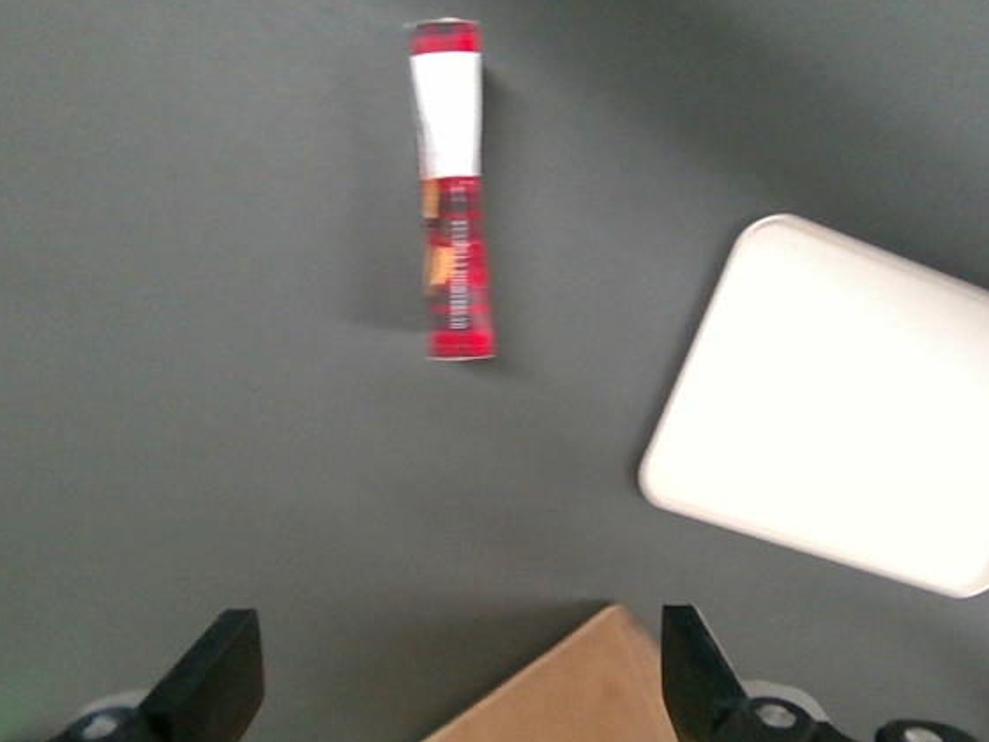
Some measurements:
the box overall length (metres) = 0.212
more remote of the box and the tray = tray
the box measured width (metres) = 0.040
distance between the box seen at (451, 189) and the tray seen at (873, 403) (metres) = 0.421
